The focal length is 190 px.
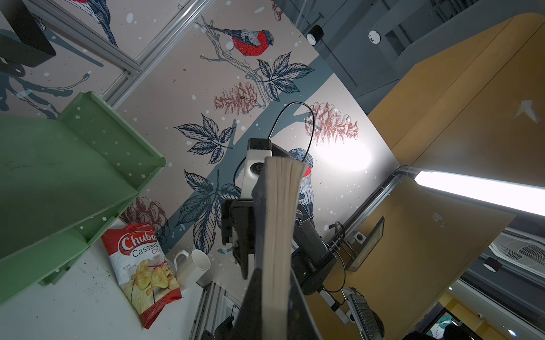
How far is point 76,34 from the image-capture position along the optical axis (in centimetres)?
45.4

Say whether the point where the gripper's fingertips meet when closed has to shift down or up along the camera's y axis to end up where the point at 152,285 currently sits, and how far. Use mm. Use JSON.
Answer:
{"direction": "down", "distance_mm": 267}

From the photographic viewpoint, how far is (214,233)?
2.599 feet

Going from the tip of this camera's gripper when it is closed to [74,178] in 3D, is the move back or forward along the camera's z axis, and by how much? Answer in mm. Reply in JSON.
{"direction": "forward", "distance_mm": 213}

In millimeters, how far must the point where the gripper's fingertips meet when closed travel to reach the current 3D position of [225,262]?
822

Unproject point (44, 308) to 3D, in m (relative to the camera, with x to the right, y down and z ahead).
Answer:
(-0.453, 0.269, 0.383)

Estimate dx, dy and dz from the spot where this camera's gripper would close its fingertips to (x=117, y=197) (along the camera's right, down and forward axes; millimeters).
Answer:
(-277, 3, 251)

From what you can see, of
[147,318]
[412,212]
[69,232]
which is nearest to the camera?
[69,232]

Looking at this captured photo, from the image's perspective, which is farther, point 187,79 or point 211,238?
point 211,238

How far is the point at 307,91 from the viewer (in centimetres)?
75.1

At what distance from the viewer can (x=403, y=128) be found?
1091 mm

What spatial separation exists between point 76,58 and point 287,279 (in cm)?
76.4

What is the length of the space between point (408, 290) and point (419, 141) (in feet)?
2.429

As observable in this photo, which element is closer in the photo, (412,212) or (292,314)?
(292,314)

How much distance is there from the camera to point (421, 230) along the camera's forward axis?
3.271 ft

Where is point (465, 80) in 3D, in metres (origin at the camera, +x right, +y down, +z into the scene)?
(1.013, -0.416, 1.000)

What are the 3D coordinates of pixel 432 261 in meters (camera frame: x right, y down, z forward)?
(0.856, 0.476, 1.015)

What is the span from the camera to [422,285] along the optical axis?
40.32 inches

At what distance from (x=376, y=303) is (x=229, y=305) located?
777 mm

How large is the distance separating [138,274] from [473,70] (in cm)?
168.8

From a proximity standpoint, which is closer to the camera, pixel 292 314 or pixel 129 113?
pixel 292 314

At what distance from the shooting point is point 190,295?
2.234 ft

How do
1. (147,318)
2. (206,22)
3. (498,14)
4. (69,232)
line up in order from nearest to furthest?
(69,232), (147,318), (206,22), (498,14)

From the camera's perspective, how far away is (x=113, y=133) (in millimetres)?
392

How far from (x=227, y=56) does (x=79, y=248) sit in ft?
2.207

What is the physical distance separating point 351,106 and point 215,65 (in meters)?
0.552

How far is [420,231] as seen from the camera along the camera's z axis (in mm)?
997
